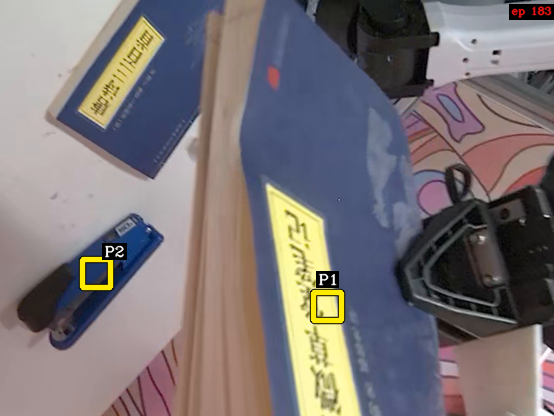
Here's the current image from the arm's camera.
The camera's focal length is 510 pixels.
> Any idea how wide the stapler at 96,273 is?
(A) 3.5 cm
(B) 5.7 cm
(B) 5.7 cm
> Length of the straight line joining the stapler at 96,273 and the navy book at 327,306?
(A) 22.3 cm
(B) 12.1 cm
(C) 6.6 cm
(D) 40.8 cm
(D) 40.8 cm
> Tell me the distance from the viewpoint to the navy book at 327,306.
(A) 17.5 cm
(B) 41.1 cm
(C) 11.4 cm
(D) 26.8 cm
(A) 17.5 cm
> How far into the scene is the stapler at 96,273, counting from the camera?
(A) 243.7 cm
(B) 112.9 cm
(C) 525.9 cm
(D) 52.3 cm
(D) 52.3 cm
